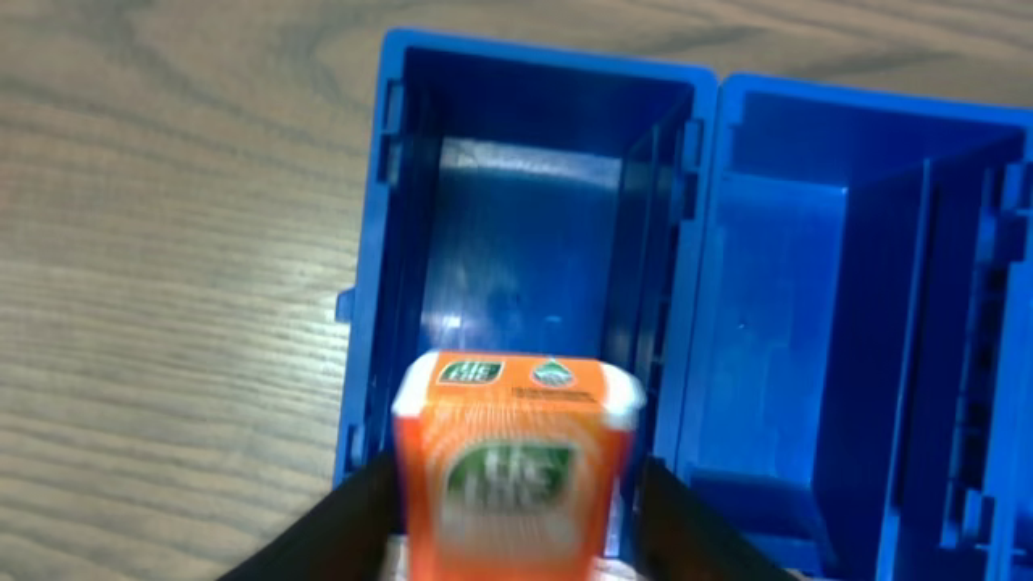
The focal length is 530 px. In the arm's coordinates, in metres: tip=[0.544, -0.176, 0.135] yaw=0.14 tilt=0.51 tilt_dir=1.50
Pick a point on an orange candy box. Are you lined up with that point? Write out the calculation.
Orange candy box: pixel (517, 465)
Spot straight below the gripper: (506, 485)
Error right in the picture ≈ 0.000 m
Error up in the picture ≈ 0.008 m
Picture right, in the arm's axes = (cos(yaw), sin(yaw)) = (cos(0.14), sin(0.14)) = (0.990, 0.140)
Picture up, in the arm's axes = (-sin(yaw), cos(yaw)) = (-0.140, 0.990)
Move = error right × picture right + error up × picture up = 0.000 × (0.990, 0.140) + 0.008 × (-0.140, 0.990) = (-0.001, 0.008) m
New position = tip + move = (0.544, -0.176) + (-0.001, 0.008) = (0.543, -0.168) m
Distance to move = √((-0.001)² + 0.008²) = 0.008 m
Lined up (within 0.02 m)? 0.008 < 0.02, so yes
